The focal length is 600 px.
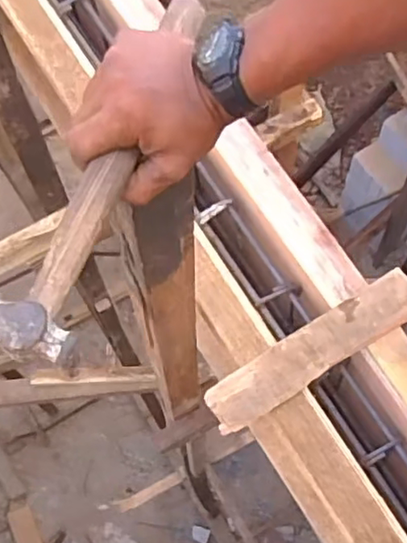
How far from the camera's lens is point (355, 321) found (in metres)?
0.855

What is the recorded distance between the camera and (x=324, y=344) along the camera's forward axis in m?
0.841

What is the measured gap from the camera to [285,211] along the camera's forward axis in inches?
38.23

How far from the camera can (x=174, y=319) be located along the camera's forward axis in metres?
0.776

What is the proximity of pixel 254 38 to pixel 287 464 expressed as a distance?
2.827 ft

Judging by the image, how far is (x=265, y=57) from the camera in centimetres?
43.2

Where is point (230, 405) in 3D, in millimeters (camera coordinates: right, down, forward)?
(40, 190, 823)

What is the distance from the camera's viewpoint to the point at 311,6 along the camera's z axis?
40.0 cm

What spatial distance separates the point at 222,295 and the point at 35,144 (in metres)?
0.551

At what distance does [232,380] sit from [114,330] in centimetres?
119.3

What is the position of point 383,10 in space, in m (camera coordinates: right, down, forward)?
(0.104, -0.145, 0.367)

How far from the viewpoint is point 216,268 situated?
92.2cm

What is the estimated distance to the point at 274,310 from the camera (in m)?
1.100

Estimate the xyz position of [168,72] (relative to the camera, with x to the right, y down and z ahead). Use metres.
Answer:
(-0.023, -0.136, 0.464)

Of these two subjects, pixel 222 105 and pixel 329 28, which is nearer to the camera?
pixel 329 28

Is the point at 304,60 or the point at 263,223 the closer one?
the point at 304,60

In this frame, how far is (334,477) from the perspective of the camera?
0.785 meters

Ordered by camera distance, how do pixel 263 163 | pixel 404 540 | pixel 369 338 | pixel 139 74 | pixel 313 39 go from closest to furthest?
pixel 313 39 < pixel 139 74 < pixel 404 540 < pixel 369 338 < pixel 263 163

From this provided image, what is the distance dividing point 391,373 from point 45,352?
57.7 centimetres

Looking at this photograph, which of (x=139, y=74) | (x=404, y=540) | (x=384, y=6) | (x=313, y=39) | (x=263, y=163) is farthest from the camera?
(x=263, y=163)

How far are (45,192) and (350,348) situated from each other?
29.52 inches

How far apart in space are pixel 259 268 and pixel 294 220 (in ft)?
0.572
